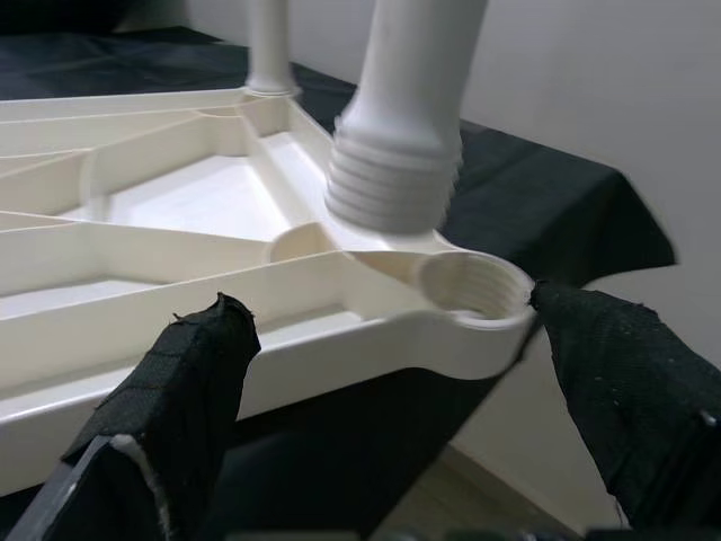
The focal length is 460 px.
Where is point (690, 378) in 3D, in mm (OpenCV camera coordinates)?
(46, 15, 64)

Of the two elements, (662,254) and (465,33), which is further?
(662,254)

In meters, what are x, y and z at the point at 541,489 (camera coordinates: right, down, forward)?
(0.303, 0.377, 0.783)

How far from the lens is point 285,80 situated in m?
0.411

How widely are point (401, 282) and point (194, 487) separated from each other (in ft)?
0.415

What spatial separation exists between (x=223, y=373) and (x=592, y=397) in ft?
0.220

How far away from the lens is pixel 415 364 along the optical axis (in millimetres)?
178

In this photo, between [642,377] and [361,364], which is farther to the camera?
[361,364]

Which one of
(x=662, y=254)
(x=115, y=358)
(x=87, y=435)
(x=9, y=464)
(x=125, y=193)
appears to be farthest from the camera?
(x=662, y=254)

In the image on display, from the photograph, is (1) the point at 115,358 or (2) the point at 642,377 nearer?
(2) the point at 642,377

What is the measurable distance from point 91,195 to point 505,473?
0.784 meters

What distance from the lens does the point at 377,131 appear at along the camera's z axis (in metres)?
0.140

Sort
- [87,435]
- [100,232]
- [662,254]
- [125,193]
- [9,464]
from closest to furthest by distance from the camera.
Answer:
1. [87,435]
2. [9,464]
3. [100,232]
4. [125,193]
5. [662,254]

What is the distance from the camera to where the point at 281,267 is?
17.9 cm

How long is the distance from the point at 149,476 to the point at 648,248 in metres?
0.479

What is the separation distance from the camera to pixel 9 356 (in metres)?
0.145

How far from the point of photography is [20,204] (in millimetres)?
266

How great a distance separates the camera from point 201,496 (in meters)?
0.075

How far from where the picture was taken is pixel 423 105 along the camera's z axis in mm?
138

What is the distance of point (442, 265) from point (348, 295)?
4.2cm

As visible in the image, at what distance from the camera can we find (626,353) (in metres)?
0.074

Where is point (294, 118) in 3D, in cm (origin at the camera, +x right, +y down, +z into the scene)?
(-5.9, -12.7, 38.5)

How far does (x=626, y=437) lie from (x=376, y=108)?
109mm
